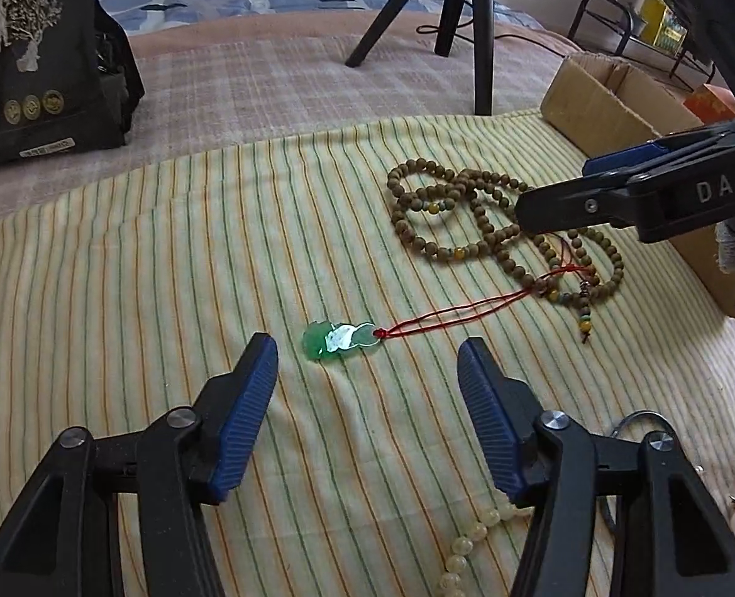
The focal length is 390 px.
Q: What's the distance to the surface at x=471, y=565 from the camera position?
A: 4.7 in.
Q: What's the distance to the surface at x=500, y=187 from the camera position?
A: 9.1 in.
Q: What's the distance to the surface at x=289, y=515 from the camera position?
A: 4.8 in.
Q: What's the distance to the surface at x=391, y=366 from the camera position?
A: 6.2 in.
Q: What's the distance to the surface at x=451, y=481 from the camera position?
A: 5.4 in.
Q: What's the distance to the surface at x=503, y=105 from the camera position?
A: 11.9 in.
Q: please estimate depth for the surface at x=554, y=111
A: 10.9 in.
